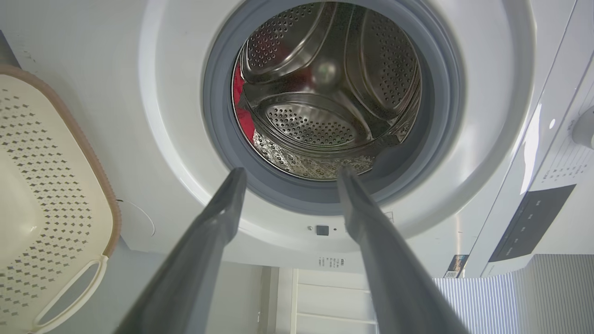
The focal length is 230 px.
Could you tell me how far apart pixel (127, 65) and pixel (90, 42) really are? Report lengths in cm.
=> 5.7
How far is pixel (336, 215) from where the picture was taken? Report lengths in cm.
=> 39.9
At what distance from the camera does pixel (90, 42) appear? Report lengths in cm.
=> 29.3
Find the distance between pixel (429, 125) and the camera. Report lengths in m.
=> 0.304
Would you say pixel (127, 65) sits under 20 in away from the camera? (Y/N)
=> Y
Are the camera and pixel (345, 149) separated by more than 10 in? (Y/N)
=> Y
